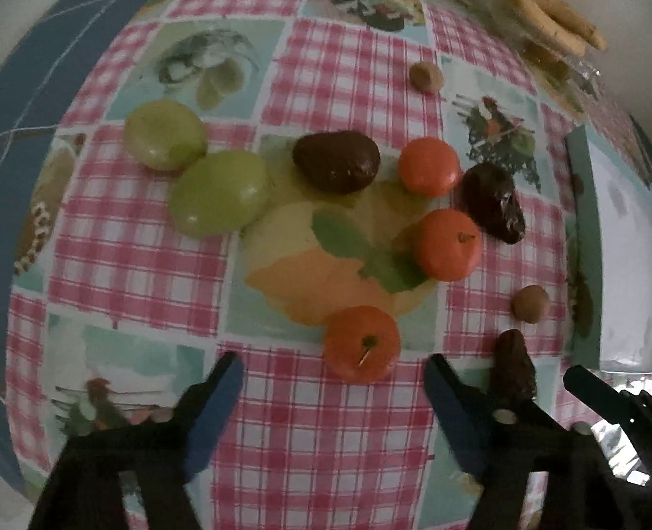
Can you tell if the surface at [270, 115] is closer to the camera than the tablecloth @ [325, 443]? No
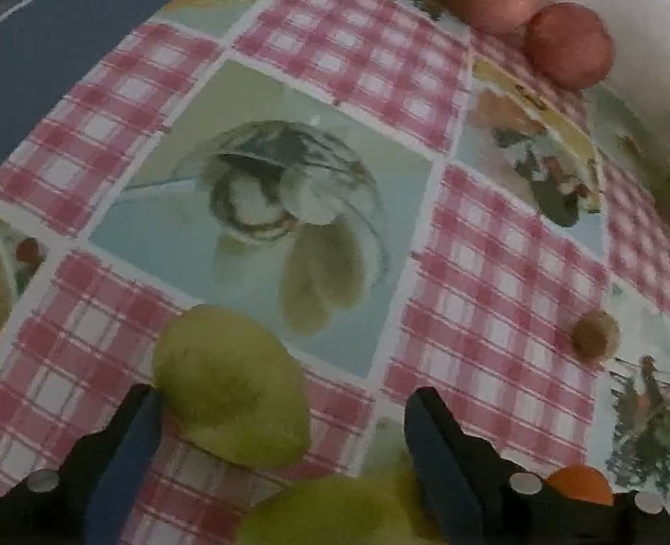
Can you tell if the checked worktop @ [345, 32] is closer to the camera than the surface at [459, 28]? Yes
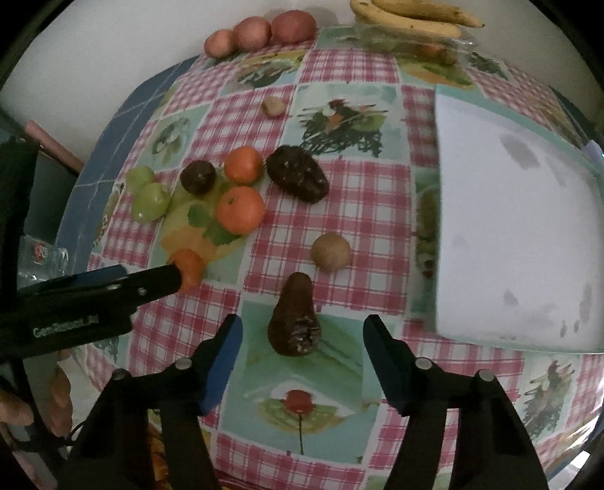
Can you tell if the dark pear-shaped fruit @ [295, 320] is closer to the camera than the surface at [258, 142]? Yes
